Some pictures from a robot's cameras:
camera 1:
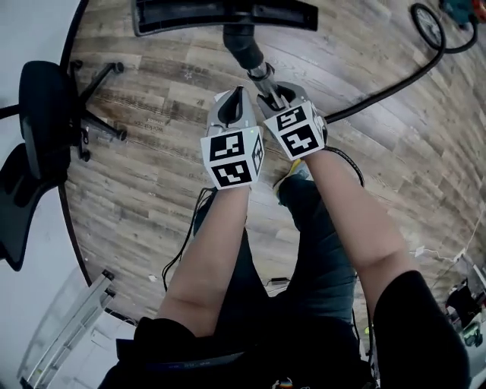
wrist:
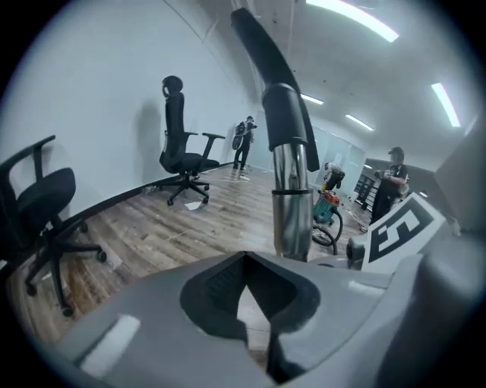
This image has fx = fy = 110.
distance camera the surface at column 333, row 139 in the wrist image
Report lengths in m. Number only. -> 3.865
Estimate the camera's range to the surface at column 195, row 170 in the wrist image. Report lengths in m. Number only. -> 1.080
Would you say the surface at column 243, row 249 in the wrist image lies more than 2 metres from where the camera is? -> no
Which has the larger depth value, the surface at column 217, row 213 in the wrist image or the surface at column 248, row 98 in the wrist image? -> surface at column 248, row 98 in the wrist image
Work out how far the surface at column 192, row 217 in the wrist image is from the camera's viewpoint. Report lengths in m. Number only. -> 0.978
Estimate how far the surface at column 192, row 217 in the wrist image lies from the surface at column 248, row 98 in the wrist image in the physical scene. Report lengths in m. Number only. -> 4.478
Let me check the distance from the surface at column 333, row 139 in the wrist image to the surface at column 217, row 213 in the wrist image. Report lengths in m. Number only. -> 5.480
